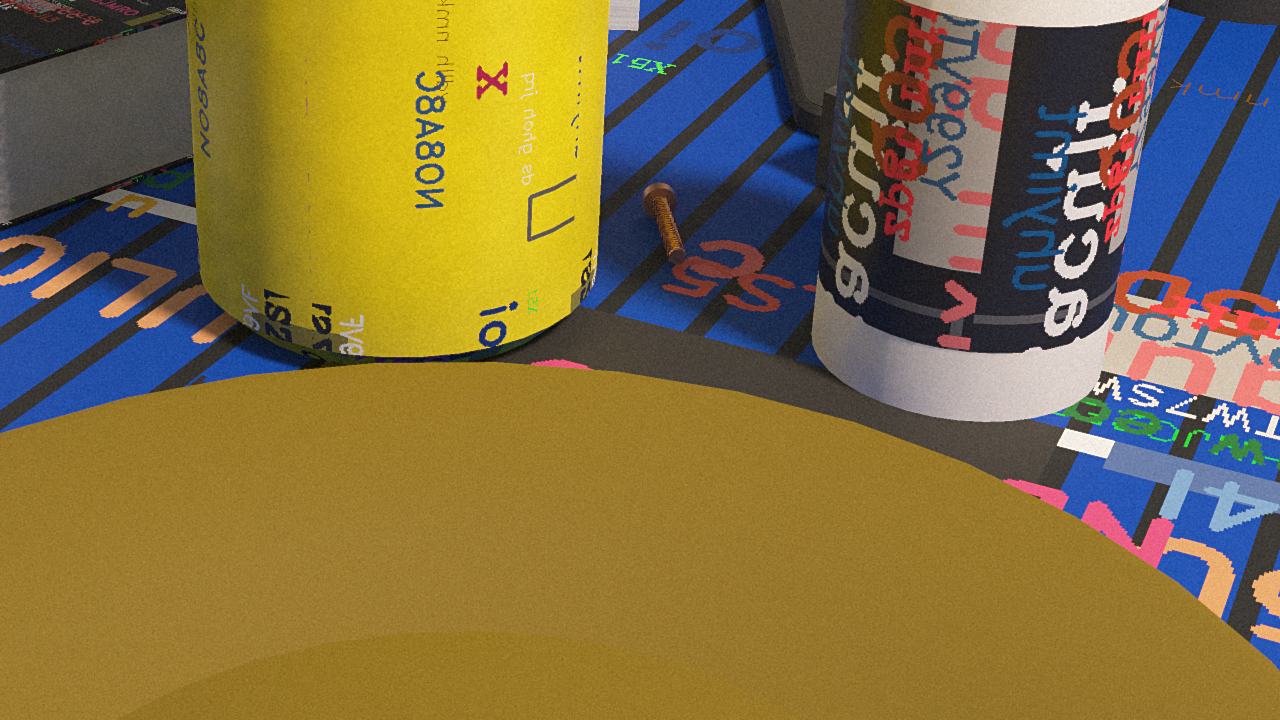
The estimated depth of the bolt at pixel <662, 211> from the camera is 0.476 meters.
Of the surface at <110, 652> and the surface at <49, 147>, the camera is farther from the surface at <49, 147>.
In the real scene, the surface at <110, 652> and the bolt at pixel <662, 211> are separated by 0.189 meters, point to point.
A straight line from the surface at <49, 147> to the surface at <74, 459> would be 0.139 meters long.
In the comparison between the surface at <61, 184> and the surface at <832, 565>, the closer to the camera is the surface at <832, 565>.
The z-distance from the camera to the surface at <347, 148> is 0.392 meters.
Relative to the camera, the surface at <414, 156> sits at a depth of 0.393 meters.
